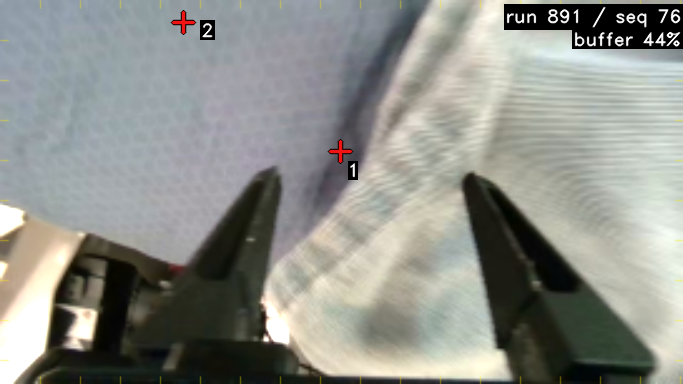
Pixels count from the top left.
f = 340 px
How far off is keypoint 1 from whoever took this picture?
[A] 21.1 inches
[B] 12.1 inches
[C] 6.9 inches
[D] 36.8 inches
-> [C]
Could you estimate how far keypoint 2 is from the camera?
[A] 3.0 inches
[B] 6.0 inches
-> [B]
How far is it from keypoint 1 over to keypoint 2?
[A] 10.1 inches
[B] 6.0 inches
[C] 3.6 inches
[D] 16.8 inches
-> [C]
